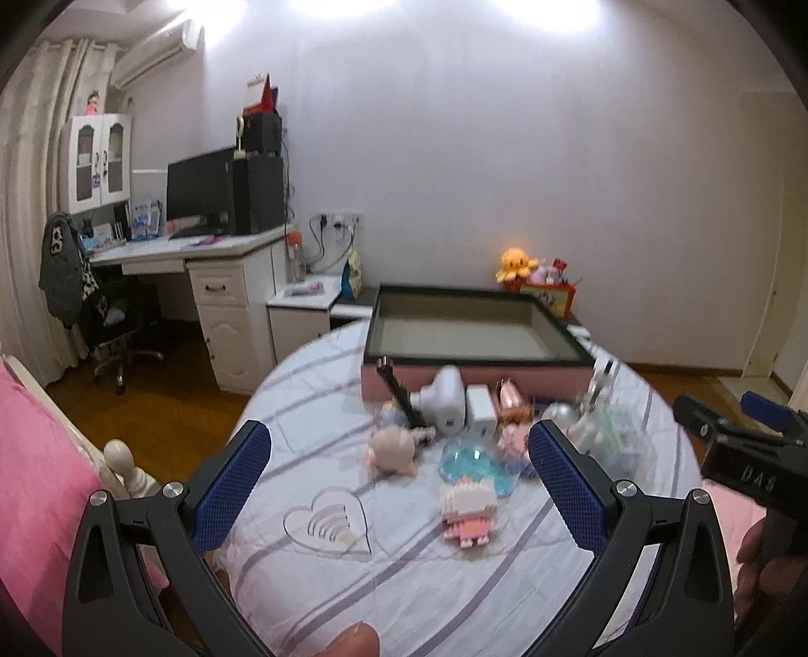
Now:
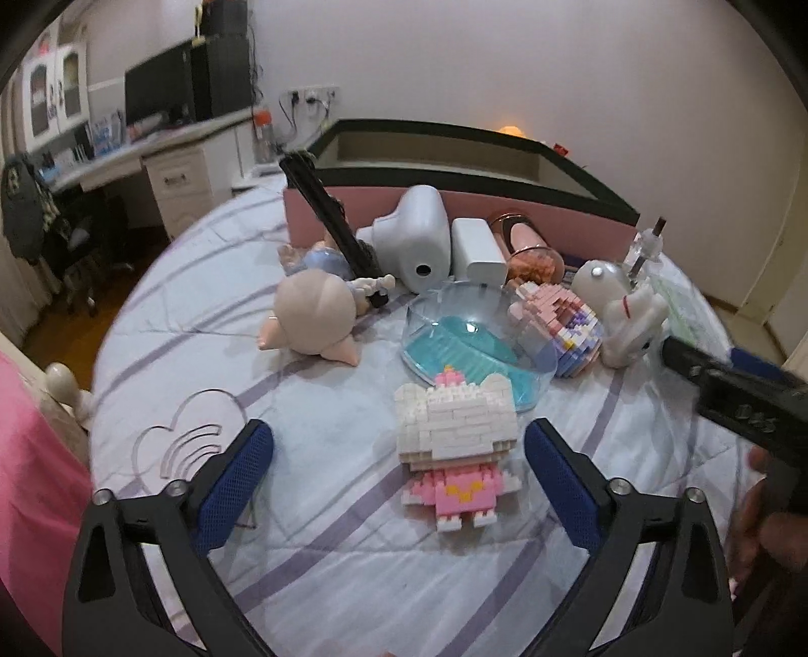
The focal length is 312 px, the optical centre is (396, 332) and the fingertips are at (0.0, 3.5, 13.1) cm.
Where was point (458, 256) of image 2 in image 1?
[469, 412]
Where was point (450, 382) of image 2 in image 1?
[465, 482]
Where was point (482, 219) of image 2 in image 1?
[485, 383]
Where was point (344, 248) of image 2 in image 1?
[406, 412]
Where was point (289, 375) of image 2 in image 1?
[379, 481]
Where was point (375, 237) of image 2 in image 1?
[422, 401]
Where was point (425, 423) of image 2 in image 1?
[454, 499]
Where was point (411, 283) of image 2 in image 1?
[443, 430]
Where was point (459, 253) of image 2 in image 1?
[470, 411]
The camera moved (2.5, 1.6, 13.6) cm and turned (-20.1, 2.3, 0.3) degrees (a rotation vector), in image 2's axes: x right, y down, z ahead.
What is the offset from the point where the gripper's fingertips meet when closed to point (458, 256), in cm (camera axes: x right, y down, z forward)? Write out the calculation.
In image 1: (469, 412)
Lens distortion: too large to triangulate
Estimated depth ≈ 16.6 cm
Right of the camera ≈ 3.4 cm
Down from the camera ≈ -4.2 cm
From the fingertips = (right, down, depth) − fingertips = (3.4, -4.2, 16.6) − (0.0, 3.5, 13.1) = (3.4, -7.7, 3.5) cm
Is that point where the fingertips would close? no
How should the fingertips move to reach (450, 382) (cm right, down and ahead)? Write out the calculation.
In image 1: (465, 482)
Lens distortion: too large to triangulate
Estimated depth ≈ 11.4 cm
Right of the camera = (x − centre x) × depth ÷ focal length = (450 − 396) × 11.4 ÷ 312 = 2.0 cm
Down from the camera = (y − centre y) × depth ÷ focal length = (382 − 332) × 11.4 ÷ 312 = 1.8 cm
From the fingertips = (right, down, depth) − fingertips = (2.0, 1.8, 11.4) − (0.0, 3.5, 13.1) = (2.0, -1.7, -1.7) cm
Is that point where the fingertips would close? no
